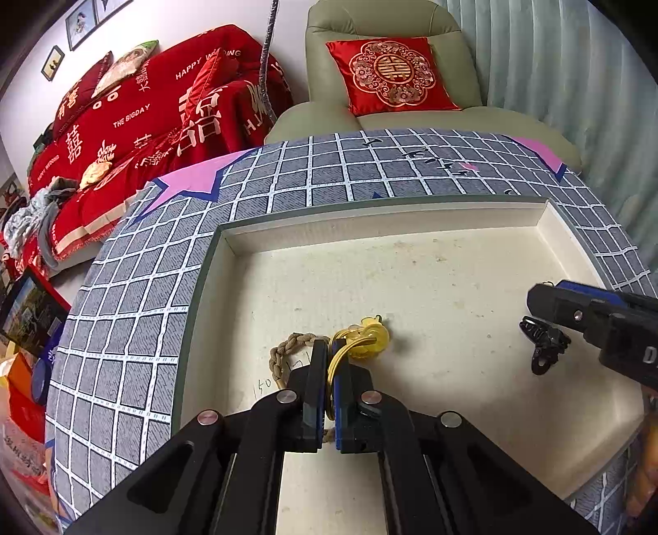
Measured from the camera, the point at (205, 124) is 58 cm away.
As for the checked cloth at (144, 309) and the gold charm at (370, 339), the farther away is the checked cloth.
From the camera's viewpoint, the closer of the point at (371, 165) and the cream tray at (370, 230) is the cream tray at (370, 230).
From where the picture was taken, the red throw at (144, 115) is about 90 cm away.
